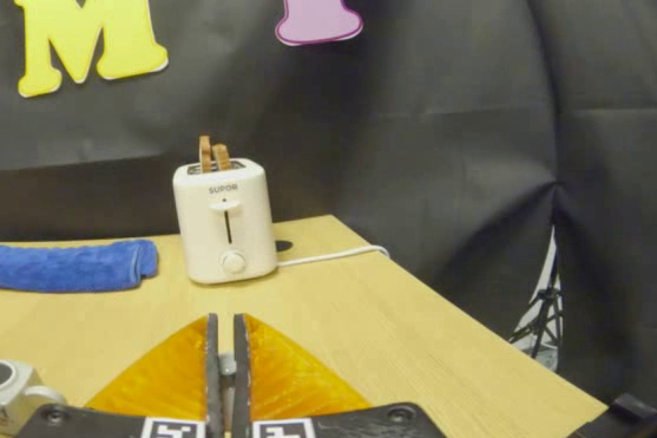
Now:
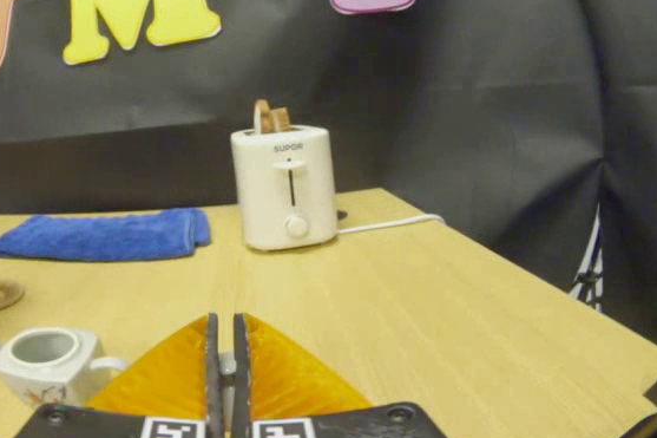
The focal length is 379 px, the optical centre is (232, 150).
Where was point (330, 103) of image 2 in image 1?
[277, 133]
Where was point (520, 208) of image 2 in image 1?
[470, 233]
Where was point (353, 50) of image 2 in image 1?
[300, 79]
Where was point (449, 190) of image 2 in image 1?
[398, 216]
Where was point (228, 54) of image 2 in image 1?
[175, 88]
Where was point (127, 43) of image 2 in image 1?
[79, 76]
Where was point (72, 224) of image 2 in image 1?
[29, 255]
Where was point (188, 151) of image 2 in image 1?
[137, 184]
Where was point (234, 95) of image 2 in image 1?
[181, 128]
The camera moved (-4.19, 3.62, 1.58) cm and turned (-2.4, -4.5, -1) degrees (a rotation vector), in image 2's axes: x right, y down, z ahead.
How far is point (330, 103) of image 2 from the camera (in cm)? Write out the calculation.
Same point in image 1: (277, 133)
Lens distortion: too large to triangulate
Depth ≈ 65.9 cm
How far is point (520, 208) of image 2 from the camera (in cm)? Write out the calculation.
Same point in image 1: (470, 233)
Lens distortion: too large to triangulate
Depth ≈ 53.3 cm
